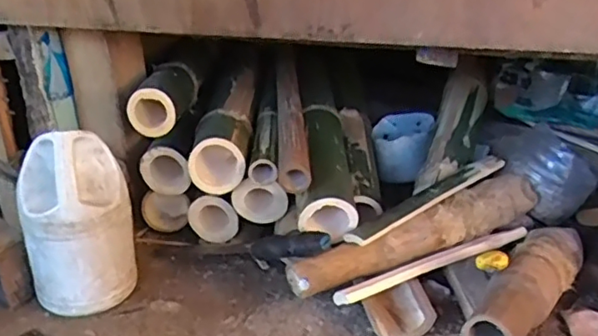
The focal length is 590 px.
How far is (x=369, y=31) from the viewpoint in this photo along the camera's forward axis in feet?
2.387

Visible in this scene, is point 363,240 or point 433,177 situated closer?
point 363,240

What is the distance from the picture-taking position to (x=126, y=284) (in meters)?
0.936

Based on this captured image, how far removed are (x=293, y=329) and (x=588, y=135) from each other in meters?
0.715

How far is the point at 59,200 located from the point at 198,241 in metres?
0.318

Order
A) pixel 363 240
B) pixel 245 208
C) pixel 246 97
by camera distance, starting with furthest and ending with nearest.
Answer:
pixel 246 97 > pixel 245 208 > pixel 363 240

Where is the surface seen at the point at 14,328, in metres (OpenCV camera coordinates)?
(-0.427, 0.241, 0.888)

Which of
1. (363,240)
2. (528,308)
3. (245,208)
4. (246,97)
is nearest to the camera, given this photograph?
(528,308)

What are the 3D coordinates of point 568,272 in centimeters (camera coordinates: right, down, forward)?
(39.0, 15.1, 85.1)

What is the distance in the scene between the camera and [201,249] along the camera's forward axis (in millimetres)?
1070

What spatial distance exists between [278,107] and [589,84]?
620 mm

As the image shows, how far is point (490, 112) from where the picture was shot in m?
1.258

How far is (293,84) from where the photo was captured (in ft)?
3.936

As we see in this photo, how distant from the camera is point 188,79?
111.0 cm

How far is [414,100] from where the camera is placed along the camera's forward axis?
1.458 meters

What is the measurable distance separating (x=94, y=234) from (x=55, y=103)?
1.006 ft

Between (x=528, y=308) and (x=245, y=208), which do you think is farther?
(x=245, y=208)

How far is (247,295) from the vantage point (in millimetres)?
971

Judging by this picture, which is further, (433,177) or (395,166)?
(395,166)

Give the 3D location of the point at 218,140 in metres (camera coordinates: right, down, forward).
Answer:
(-0.127, -0.043, 0.930)

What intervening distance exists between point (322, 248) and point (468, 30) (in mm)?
361

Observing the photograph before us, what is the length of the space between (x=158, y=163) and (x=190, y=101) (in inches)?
6.22

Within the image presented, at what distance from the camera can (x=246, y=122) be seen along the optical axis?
1033 millimetres
